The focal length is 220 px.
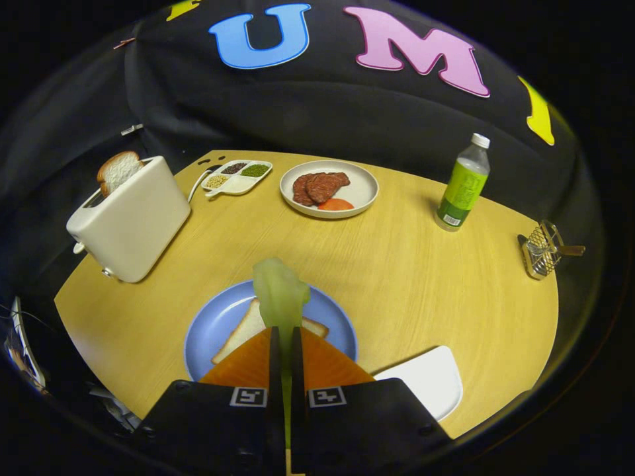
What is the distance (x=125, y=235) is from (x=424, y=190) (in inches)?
24.03

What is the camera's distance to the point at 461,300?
27.0 cm

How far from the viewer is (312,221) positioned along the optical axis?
15.19 inches

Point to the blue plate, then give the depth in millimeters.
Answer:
[207, 330], 216 millimeters

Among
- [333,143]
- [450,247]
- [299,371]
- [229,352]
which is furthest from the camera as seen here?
[333,143]

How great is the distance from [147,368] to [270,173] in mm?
534

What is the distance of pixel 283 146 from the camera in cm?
63.0

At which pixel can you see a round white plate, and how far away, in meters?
(366, 188), 0.447 meters

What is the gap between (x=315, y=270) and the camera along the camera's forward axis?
310 mm

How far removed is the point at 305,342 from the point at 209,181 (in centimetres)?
49.5

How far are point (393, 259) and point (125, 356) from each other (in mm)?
456

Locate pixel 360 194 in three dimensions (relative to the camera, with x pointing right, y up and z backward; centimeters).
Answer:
(9.0, 10.3, -43.8)

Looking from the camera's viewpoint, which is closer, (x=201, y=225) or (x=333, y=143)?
(x=201, y=225)

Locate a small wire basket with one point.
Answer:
(541, 251)

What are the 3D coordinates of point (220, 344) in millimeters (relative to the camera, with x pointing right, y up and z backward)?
(-112, -146, -210)

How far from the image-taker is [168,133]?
64.4 cm

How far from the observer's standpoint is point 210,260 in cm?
31.8

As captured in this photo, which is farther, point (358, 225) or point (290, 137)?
point (290, 137)

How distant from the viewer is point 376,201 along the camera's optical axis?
0.43m

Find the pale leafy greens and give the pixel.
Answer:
(280,297)

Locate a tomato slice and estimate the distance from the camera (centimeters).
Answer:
(335, 204), 40.4 centimeters

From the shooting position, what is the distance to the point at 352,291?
0.934ft

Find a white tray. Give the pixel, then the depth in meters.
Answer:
[428, 380], 0.182 meters
